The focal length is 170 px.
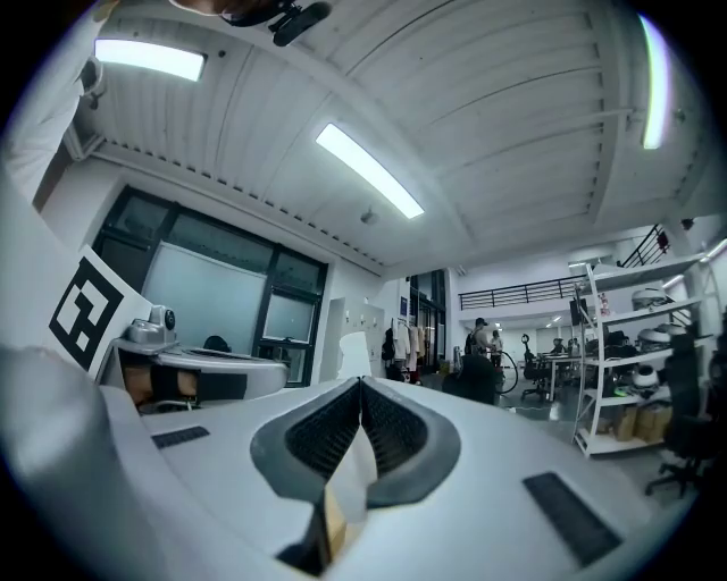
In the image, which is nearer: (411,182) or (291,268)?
(411,182)

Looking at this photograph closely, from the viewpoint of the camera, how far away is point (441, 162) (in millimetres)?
1333

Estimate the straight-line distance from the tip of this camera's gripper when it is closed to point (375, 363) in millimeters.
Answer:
2768

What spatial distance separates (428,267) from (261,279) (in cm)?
276.7

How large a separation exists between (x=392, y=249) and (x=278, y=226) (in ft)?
6.162

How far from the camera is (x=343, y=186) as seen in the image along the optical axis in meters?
1.788

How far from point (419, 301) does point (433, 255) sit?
252.5 centimetres

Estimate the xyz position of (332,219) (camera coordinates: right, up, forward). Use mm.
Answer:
(-428, 1075, 2375)

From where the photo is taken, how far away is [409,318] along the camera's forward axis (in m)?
4.686

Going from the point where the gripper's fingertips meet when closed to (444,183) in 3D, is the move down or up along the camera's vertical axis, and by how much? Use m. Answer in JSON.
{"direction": "up", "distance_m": 1.223}

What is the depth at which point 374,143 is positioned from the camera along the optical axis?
49.37 inches

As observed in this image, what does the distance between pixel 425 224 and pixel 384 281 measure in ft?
5.721

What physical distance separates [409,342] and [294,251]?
279.9 cm

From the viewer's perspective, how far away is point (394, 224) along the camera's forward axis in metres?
2.327

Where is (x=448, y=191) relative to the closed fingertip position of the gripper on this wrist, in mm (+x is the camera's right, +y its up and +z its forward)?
(960, 1185, 1524)

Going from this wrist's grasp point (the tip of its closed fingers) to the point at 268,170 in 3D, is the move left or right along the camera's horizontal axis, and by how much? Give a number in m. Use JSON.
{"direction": "left", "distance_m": 1.040}

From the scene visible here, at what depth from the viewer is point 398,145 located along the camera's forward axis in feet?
3.546

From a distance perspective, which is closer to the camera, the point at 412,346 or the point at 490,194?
the point at 490,194

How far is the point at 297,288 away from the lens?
2699 millimetres

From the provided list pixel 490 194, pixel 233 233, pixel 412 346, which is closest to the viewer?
pixel 490 194

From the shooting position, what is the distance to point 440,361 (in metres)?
5.529

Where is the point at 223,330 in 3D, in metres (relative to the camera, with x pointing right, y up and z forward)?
(-1.863, -0.502, 1.939)

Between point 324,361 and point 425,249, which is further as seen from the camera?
point 425,249

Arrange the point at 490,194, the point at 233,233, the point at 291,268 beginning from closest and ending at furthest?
the point at 490,194 → the point at 233,233 → the point at 291,268

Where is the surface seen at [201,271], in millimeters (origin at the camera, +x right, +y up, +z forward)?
(-2147, 293, 1822)

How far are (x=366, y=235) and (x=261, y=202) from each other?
1.620 meters

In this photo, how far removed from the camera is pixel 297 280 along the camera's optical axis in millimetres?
2816
